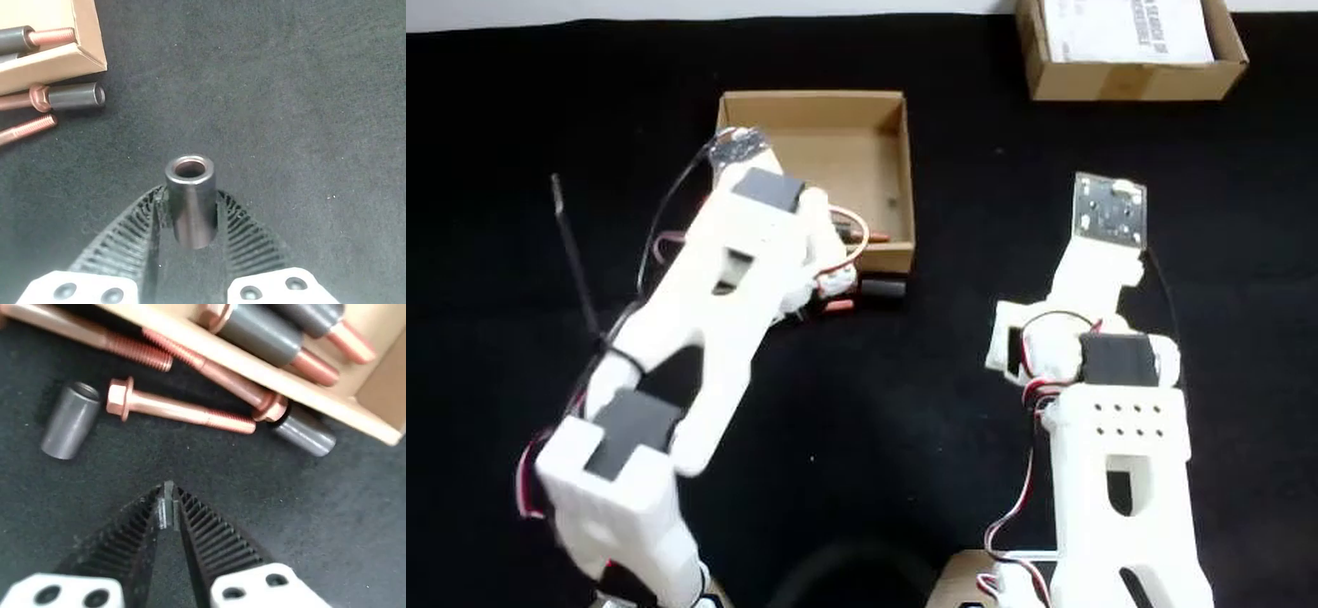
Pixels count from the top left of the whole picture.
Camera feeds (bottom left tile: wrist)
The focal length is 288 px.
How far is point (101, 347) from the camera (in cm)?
11.7
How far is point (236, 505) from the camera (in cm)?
16.7
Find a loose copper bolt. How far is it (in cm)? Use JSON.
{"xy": [171, 408], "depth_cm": 13.3}
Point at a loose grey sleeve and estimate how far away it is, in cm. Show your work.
Pixel: (71, 420)
Opposite edges: (55, 457), (87, 385)
Size in pixels = √((87 - 55)² + (457 - 385)²) = 79 px
Real size ≈ 3.6 cm
Depth = focal length × real size / size in pixels = 288 × 3.6 / 79 = 13.1 cm
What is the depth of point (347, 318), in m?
0.13
